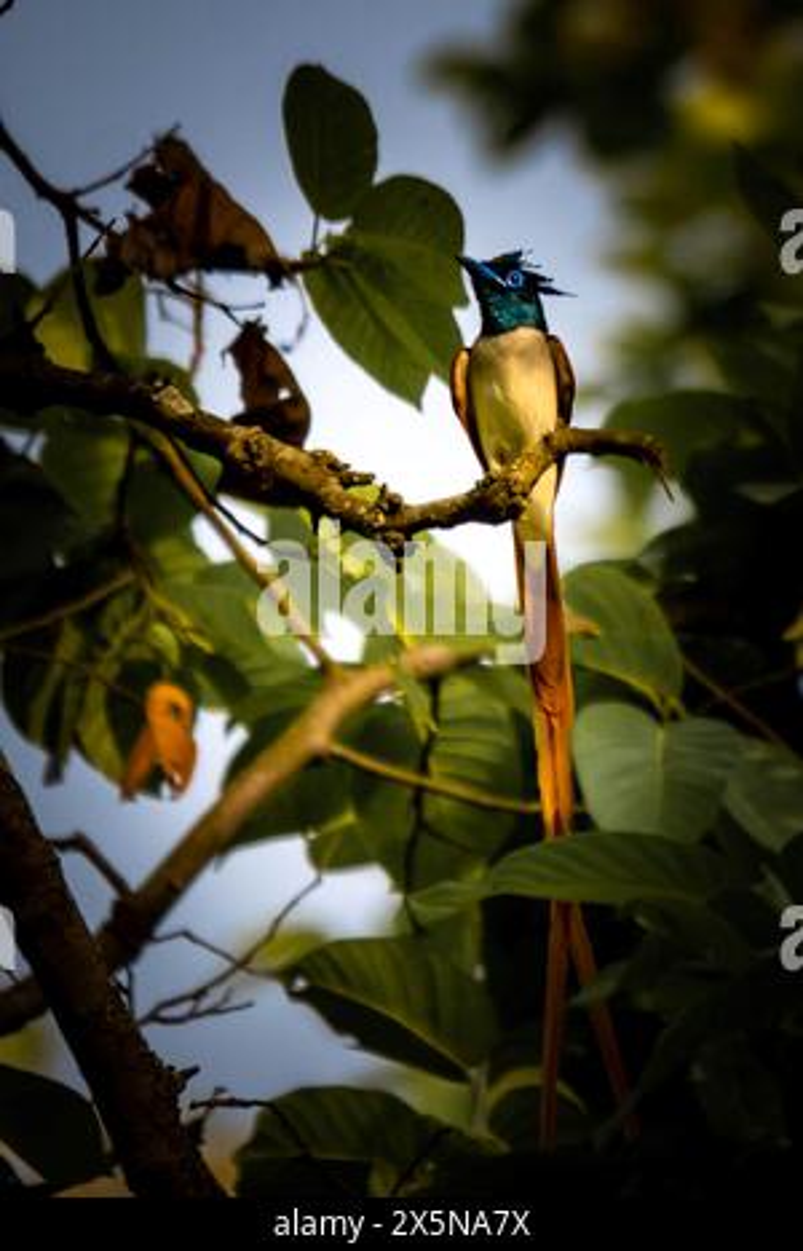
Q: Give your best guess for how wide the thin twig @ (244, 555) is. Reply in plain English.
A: Something like 7 mm.
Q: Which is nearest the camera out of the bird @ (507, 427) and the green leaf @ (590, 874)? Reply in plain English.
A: The green leaf, by the look of it.
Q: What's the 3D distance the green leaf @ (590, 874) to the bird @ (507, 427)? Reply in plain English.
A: About 279 mm apart.
